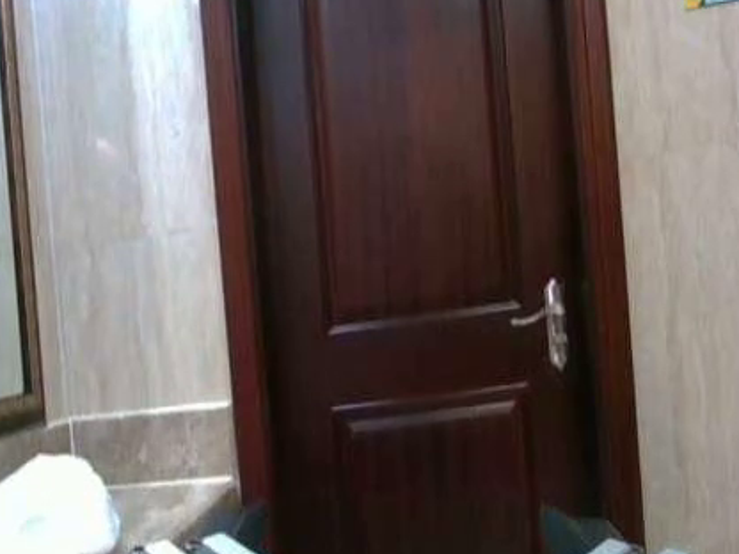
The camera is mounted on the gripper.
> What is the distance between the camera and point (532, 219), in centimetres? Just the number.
126.2
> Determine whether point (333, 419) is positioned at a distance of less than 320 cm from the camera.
yes
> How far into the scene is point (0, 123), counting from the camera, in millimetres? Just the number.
1175
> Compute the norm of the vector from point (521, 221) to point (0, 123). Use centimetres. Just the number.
107.9
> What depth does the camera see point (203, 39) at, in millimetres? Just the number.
1234
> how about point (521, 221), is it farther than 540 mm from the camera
yes
